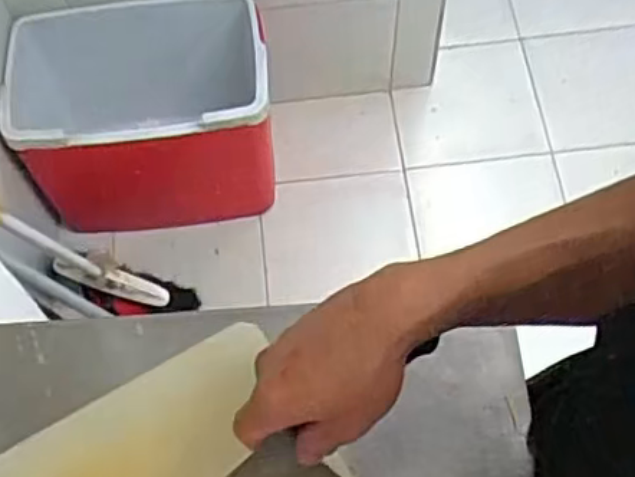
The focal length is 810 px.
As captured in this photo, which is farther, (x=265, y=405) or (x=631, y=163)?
(x=631, y=163)

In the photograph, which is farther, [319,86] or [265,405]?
[319,86]

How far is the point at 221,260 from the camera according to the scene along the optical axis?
1634 millimetres

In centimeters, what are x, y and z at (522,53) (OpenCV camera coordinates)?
(44.2, -39.9, 180.0)

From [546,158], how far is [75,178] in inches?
37.42

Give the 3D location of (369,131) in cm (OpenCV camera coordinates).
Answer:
(11.8, -24.3, 186.0)

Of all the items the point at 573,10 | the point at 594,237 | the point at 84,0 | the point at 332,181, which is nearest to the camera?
the point at 594,237

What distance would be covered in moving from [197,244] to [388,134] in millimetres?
537

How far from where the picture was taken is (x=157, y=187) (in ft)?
5.006

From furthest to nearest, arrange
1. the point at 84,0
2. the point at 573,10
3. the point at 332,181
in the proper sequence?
the point at 573,10 → the point at 332,181 → the point at 84,0

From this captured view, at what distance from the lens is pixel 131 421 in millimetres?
564

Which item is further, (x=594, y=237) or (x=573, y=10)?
(x=573, y=10)

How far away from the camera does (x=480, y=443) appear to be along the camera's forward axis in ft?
1.857

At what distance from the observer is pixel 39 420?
1.897 feet

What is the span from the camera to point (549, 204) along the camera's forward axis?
5.785 ft

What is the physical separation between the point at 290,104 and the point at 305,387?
1371mm

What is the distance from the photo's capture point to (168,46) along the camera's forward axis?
1.517 meters

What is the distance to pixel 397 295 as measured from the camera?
17.05 inches

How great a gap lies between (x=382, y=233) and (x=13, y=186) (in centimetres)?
75.5

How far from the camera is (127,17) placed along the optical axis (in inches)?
58.14

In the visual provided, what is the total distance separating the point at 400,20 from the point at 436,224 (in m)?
0.423

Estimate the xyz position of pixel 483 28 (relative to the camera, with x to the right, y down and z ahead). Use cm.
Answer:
(36.1, -45.8, 181.0)

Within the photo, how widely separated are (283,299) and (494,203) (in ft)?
1.609
